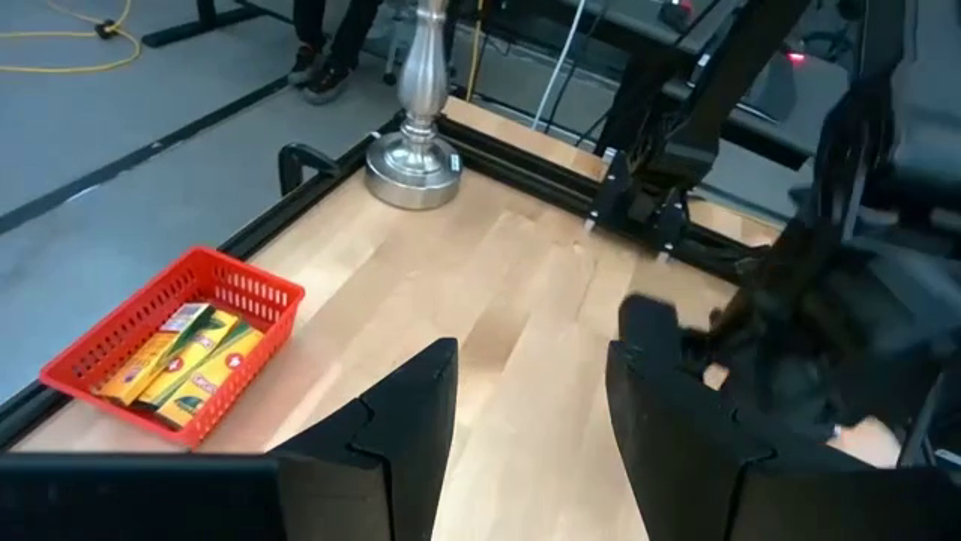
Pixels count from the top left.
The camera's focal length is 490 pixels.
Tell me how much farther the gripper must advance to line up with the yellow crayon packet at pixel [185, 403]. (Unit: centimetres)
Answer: roughly 22.1 cm
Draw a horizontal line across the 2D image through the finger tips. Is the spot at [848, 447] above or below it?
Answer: below
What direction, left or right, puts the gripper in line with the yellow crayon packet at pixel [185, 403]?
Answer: left
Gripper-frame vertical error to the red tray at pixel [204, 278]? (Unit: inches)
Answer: down 3.9 in
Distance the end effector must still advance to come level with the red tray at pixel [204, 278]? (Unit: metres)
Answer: roughly 0.322 m
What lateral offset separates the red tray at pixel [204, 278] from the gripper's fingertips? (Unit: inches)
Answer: left 10.7 in
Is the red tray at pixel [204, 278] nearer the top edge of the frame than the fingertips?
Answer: yes
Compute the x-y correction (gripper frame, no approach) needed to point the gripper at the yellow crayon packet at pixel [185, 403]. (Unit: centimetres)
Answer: left 24.4 cm, down 16.6 cm
